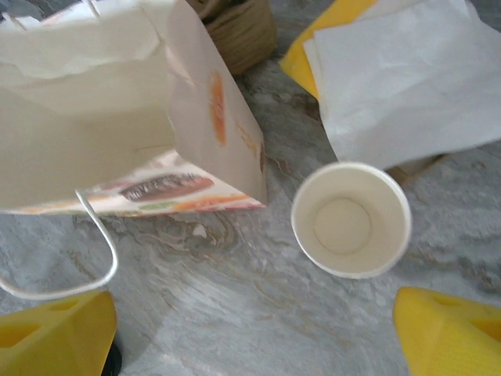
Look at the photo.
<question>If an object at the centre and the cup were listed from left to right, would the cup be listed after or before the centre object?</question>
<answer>After</answer>
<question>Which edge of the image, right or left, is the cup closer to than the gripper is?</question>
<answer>Right</answer>
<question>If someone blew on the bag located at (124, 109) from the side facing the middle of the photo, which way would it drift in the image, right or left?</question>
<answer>Left</answer>
